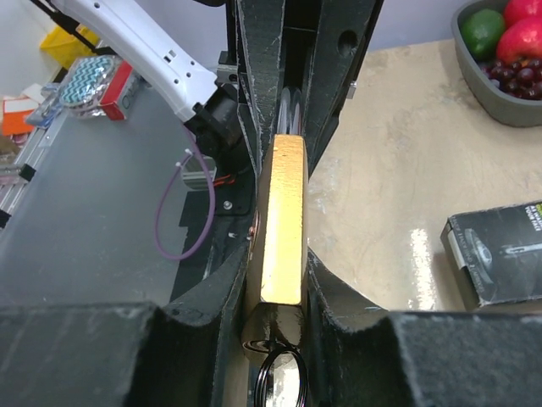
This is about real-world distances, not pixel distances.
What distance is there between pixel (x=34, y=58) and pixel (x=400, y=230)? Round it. Around 320 cm.
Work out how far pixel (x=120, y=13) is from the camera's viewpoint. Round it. Around 37 cm.
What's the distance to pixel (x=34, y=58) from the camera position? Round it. Around 257 cm.
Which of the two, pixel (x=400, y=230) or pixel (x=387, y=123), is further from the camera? Pixel (x=387, y=123).
